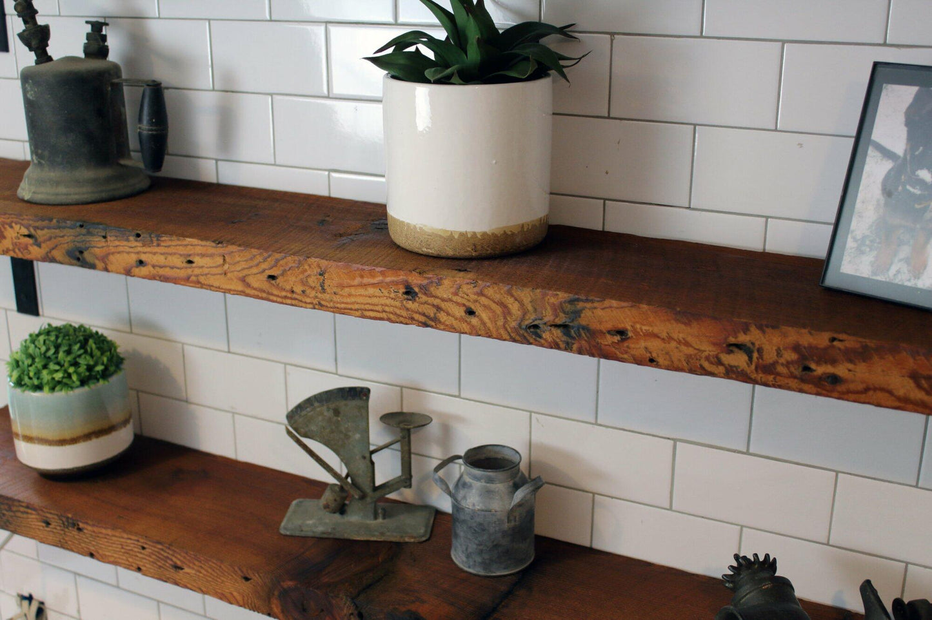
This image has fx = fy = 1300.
distance between the white subway tile at (695,81) and the spot at (829,410) ... 29.8 centimeters
range the scale base plate at (359,528) to the galvanized metal can at (491,511) ... 14.6 centimeters
lens-to-white ceramic planter at (467,167) distance ... 102.0 centimeters
range the ceramic pot with blue glaze at (71,426) to the white ceramic planter at (467,167) ... 53.7 centimeters
camera range to the ceramic pot with blue glaze ... 130.1 centimeters
